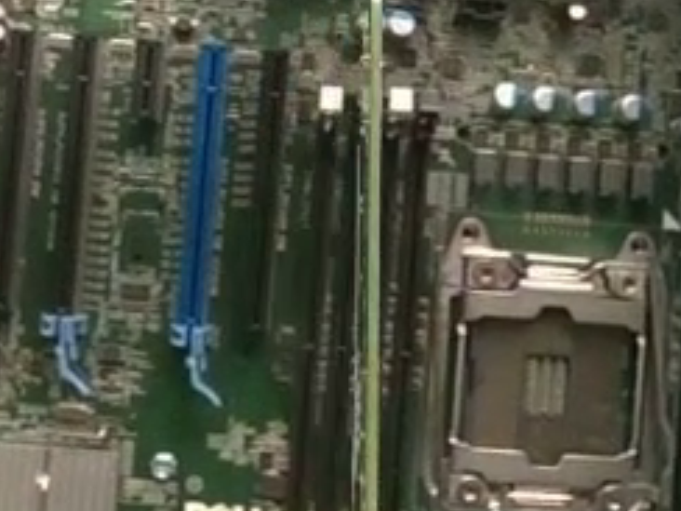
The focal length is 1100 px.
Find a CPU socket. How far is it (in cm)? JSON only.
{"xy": [542, 411], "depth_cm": 35.5}
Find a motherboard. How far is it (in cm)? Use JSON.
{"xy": [107, 182], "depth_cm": 35.8}
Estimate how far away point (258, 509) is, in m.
0.353
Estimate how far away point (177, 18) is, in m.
0.362
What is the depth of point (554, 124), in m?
0.362
